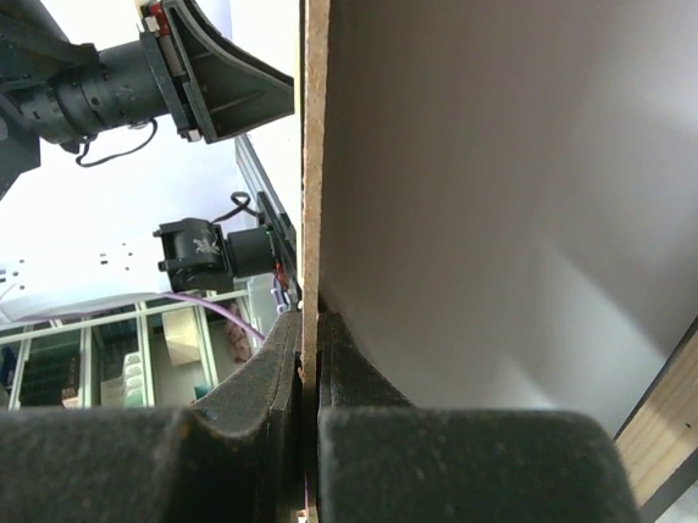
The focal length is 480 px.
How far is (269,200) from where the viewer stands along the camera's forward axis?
660 mm

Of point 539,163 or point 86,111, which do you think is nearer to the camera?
point 539,163

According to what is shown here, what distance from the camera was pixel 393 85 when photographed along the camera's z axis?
0.874ft

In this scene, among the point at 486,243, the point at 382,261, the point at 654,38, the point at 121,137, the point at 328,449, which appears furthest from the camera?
the point at 121,137

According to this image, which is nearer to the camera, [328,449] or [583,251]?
[328,449]

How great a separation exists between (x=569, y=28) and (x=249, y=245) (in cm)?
50.6

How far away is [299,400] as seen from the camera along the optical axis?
0.084m

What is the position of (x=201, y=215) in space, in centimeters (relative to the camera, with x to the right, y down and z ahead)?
(-28.2, -8.9, 91.0)

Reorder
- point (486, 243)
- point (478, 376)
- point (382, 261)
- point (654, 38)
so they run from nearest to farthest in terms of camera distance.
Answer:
point (654, 38) → point (486, 243) → point (478, 376) → point (382, 261)

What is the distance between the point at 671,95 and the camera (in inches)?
4.95

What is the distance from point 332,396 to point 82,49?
0.363m

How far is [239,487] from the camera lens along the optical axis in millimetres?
50

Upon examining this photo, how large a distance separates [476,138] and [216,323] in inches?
119.27

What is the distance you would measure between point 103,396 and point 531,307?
2872mm

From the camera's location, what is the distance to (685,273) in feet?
0.431

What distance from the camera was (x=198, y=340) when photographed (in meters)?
2.798

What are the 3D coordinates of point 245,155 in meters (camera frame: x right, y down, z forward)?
(-0.166, -0.171, 0.766)

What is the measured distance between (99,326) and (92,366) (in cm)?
28.3

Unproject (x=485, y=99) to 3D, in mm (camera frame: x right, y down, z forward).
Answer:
(56, -66, 196)

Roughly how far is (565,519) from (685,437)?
0.145m

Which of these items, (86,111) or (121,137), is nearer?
(86,111)

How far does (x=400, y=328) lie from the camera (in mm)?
319

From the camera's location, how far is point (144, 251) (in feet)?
1.830
